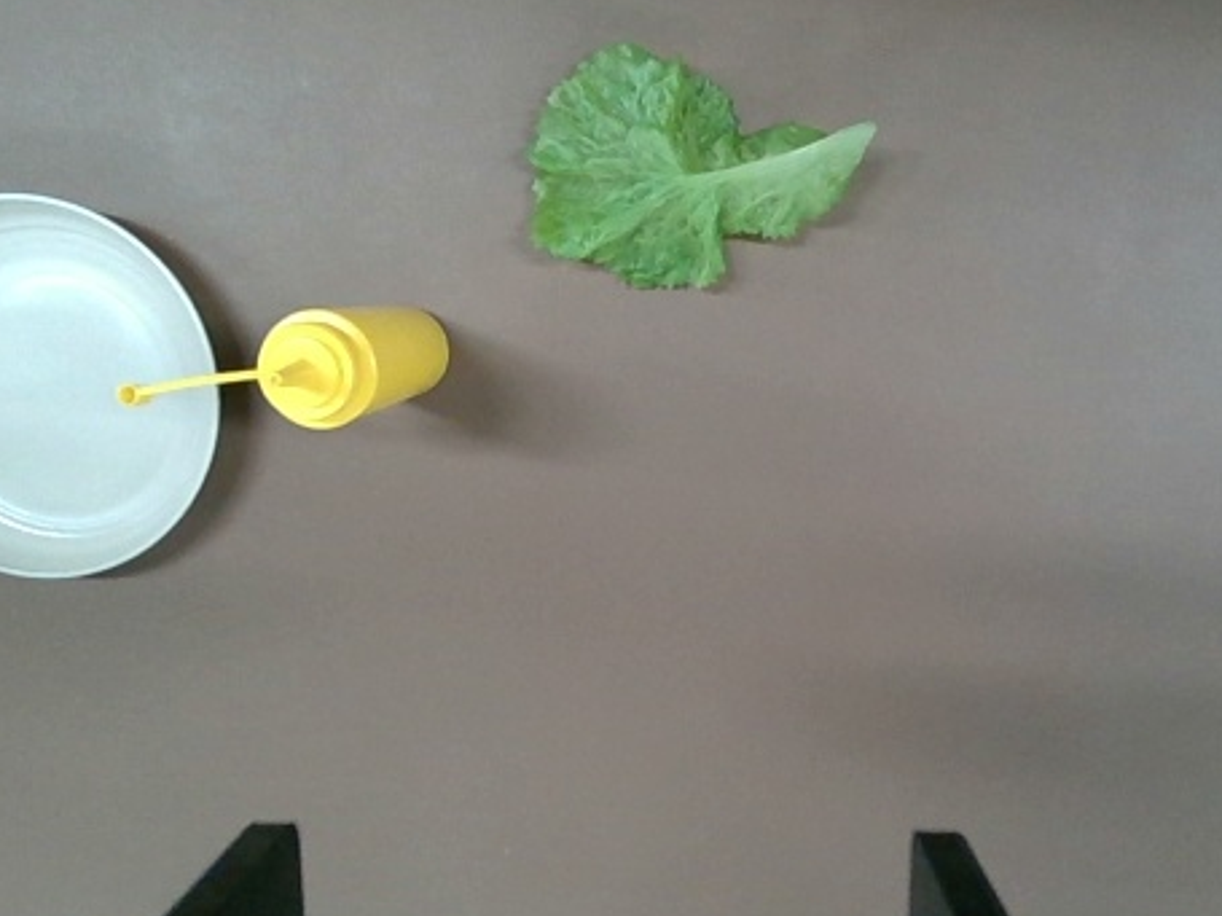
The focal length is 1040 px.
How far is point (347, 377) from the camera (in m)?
0.406
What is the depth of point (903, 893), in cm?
59.7
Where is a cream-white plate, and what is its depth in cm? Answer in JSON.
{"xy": [17, 382], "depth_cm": 55.1}
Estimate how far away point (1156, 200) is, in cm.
53.2
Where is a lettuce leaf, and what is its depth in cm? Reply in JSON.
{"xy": [680, 170], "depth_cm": 51.3}
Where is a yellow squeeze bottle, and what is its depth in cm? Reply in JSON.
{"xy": [358, 361], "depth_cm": 41.3}
